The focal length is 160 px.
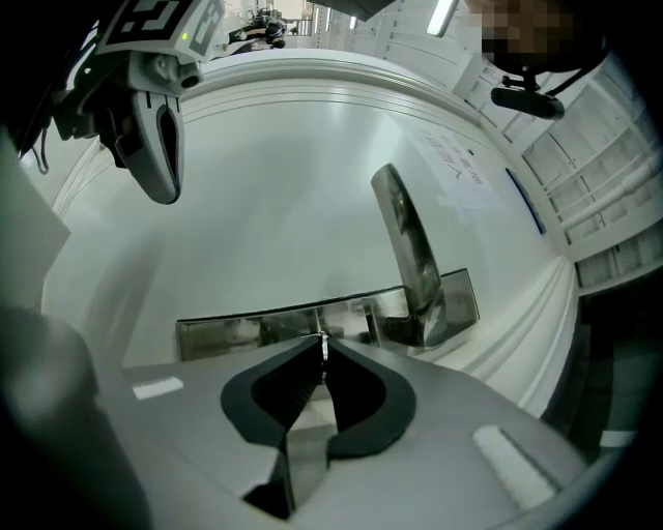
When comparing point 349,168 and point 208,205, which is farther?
point 349,168

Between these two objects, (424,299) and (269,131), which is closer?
(424,299)

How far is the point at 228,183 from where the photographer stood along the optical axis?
167 millimetres

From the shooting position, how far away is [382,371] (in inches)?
2.44

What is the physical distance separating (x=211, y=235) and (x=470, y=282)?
0.320 m

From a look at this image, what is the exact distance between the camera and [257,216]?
6.19 inches

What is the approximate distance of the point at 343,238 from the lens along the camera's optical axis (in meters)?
0.161

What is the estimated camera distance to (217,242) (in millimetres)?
142

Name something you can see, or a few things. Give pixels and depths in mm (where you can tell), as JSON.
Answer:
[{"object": "thin key", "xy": [324, 343]}, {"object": "lock plate", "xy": [233, 333], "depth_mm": 113}]

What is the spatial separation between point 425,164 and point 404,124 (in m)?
0.152

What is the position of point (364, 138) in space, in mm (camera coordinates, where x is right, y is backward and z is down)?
(60, -229, -215)

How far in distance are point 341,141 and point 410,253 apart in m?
0.230

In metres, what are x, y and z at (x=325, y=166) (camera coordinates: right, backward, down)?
(-0.006, -0.193, -0.129)

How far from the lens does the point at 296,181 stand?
0.585 feet

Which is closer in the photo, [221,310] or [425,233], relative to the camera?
[425,233]

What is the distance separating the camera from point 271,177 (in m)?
0.177

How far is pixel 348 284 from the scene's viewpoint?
146 mm

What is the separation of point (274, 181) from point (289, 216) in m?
0.058
